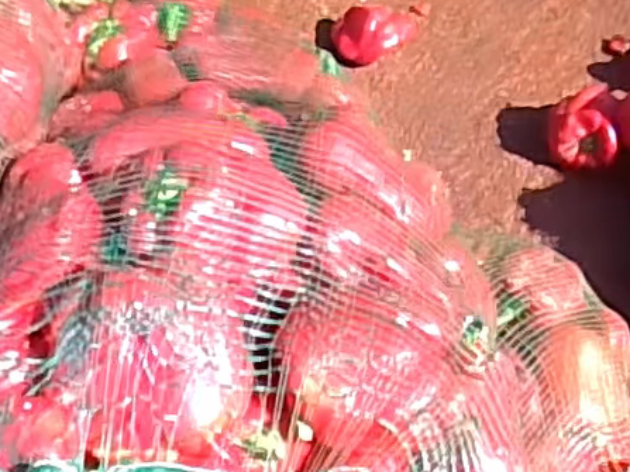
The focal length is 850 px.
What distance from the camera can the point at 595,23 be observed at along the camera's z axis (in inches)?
51.00

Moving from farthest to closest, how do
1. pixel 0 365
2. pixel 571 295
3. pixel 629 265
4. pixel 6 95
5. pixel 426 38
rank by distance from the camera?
pixel 426 38
pixel 629 265
pixel 571 295
pixel 6 95
pixel 0 365

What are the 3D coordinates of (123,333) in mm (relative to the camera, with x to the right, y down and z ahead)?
(-110, 56, 485)

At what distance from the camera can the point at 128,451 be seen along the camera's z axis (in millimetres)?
475

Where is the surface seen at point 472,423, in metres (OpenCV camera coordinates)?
(0.098, 0.117, 0.528)

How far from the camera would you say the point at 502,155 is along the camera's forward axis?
118.0 cm

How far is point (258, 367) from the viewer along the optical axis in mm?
508

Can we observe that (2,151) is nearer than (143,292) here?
No

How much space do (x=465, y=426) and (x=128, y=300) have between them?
220 millimetres

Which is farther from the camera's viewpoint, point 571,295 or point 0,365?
point 571,295

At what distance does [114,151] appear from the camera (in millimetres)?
579

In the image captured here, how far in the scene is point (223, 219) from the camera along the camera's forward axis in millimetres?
540

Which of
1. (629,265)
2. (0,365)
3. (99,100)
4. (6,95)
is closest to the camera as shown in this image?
(0,365)

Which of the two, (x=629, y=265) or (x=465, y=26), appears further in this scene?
(x=465, y=26)

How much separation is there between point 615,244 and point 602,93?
19.9 centimetres

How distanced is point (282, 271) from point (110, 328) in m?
0.115

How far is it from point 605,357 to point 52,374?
23.34 inches

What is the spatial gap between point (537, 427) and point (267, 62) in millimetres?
441

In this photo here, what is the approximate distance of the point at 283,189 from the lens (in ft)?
1.869

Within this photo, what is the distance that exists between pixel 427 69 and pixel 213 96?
0.626m

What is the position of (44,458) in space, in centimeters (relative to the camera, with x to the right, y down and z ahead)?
(-14.8, 12.2, 46.1)

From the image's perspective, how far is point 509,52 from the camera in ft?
4.196

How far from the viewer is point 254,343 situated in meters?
0.509
